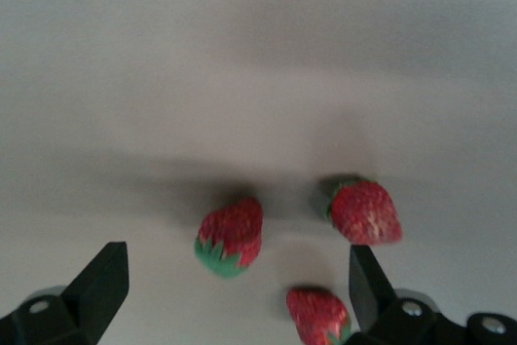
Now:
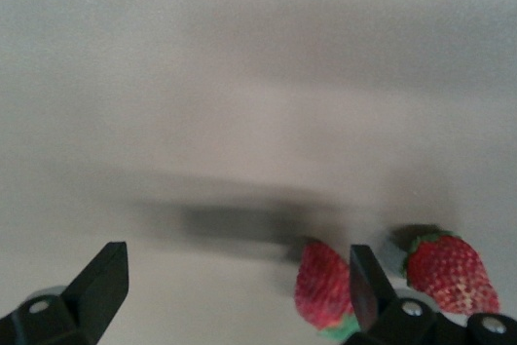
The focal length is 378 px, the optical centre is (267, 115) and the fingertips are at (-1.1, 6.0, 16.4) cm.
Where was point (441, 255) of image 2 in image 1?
[356, 196]
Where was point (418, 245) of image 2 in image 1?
[339, 189]
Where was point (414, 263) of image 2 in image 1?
[335, 205]
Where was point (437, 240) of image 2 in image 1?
[354, 184]
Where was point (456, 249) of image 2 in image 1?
[369, 189]
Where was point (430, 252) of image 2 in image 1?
[348, 194]
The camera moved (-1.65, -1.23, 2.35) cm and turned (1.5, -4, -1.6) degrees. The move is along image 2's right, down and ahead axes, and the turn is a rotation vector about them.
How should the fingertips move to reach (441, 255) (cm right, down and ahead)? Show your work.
In image 1: (356, 196)
Lens distortion: small
With the camera's turn undone = (356, 196) rotated by (-1.5, 4, 1.6) degrees = (382, 211)
Disparity in x = 382 - 441 = -59 px
Pixels from centre = 382 - 267 = 115 px
Depth = (focal length * move right - pixels from centre * move ahead) / disparity = (378 * (-1.65) - 115 * 2.35) / (-59) = (-623.7 - 270.25) / (-59) = -893.95 / (-59) = 15.2 cm
Right of the camera = (x - centre x) * depth / focal length = (441 - 267) * 15.2 / 378 = 7.0 cm
Down from the camera = (y - centre y) * depth / focal length = (255 - 115) * 15.2 / 378 = 5.6 cm
Offset = (right, down, depth) - fingertips = (7.0, 5.6, 15.2) - (-1.1, 6.0, 16.4) = (8.1, -0.4, -1.2) cm
Between the fingers? no
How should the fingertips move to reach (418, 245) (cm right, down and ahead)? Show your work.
In image 1: (339, 189)
Lens distortion: small
With the camera's turn undone = (339, 189) rotated by (-1.5, 4, 1.6) degrees = (365, 203)
Disparity in x = 365 - 418 = -53 px
Pixels from centre = 365 - 267 = 98 px
Depth = (focal length * move right - pixels from centre * move ahead) / disparity = (378 * (-1.65) - 98 * 2.35) / (-53) = (-623.7 - 230.3) / (-53) = -854 / (-53) = 16.1 cm
Right of the camera = (x - centre x) * depth / focal length = (418 - 267) * 16.1 / 378 = 6.4 cm
Down from the camera = (y - centre y) * depth / focal length = (245 - 115) * 16.1 / 378 = 5.5 cm
Offset = (right, down, depth) - fingertips = (6.4, 5.5, 16.1) - (-1.1, 6.0, 16.4) = (7.5, -0.5, -0.3) cm
Between the fingers? no
